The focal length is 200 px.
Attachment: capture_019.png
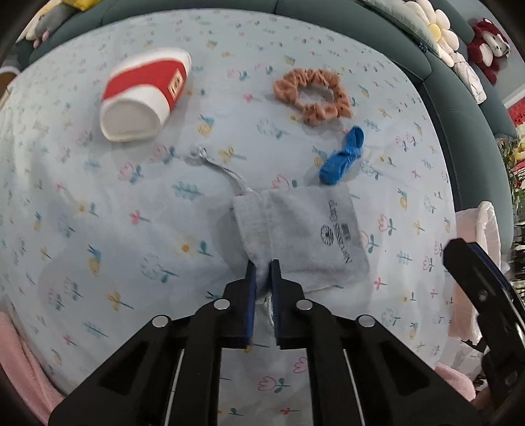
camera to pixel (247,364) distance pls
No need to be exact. around 113mm
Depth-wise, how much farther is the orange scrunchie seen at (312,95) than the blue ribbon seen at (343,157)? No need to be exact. around 30mm
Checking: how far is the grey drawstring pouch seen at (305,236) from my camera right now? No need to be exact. around 136mm
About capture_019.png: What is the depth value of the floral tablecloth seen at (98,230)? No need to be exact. around 114mm
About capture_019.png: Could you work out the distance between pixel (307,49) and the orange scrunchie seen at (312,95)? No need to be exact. around 101mm
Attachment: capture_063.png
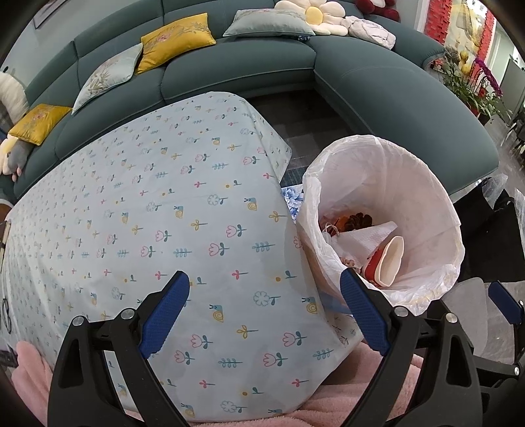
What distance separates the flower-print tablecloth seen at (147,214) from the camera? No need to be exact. around 257mm
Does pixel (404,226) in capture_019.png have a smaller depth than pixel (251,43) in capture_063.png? yep
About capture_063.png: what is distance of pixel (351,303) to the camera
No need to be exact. around 94mm
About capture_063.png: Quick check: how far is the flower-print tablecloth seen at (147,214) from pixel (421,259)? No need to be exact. around 440mm
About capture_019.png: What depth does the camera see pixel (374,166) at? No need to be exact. around 168mm
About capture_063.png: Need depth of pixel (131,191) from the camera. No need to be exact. around 281mm
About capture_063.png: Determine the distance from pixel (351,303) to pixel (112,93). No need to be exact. around 1123mm
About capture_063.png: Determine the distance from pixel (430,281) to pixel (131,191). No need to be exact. around 448mm
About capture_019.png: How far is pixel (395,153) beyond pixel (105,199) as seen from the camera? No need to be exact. around 59mm
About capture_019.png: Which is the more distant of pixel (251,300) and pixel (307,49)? pixel (307,49)
